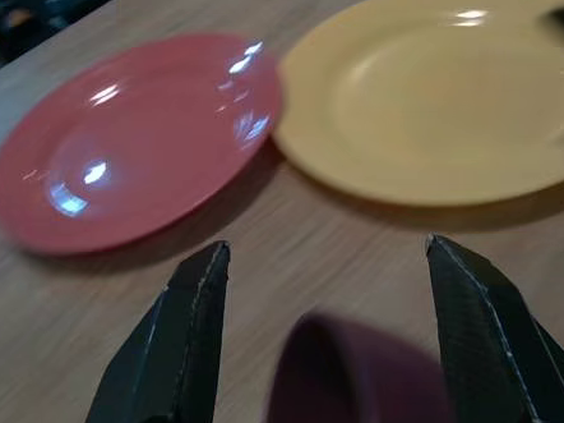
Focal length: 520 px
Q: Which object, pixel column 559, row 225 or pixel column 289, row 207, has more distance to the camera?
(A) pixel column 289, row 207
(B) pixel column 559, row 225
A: A
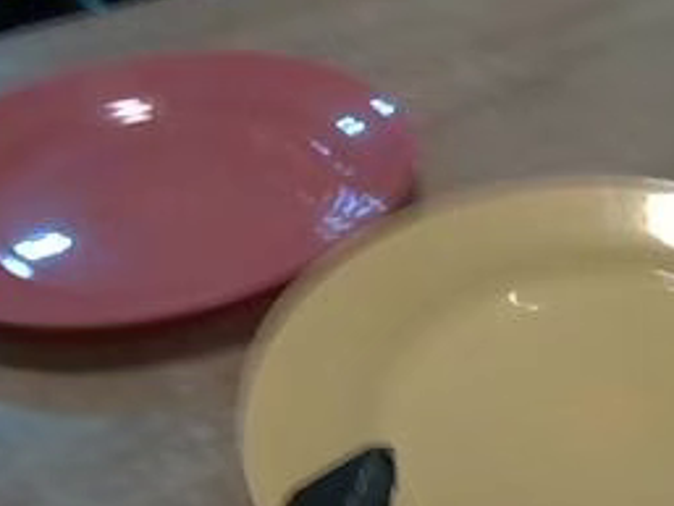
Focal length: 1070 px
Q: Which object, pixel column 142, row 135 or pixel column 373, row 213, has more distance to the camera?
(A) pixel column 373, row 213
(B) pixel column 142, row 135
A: B
